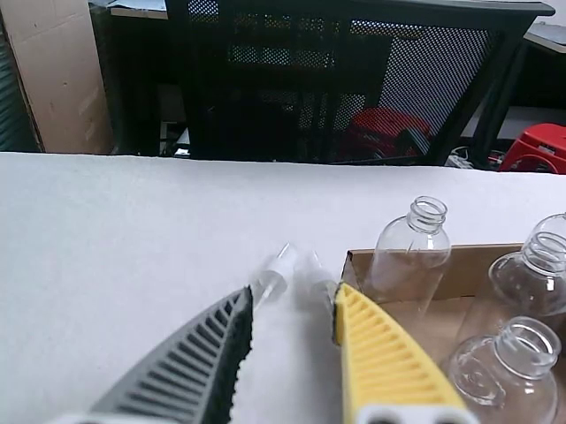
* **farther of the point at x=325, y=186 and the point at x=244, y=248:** the point at x=325, y=186
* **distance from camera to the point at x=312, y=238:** 37.9 cm
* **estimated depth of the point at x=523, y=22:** 55.8 cm
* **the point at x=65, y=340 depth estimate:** 27.9 cm
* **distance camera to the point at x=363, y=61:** 61.4 cm
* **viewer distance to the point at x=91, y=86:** 123.5 cm
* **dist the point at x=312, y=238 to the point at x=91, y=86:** 113.6 cm
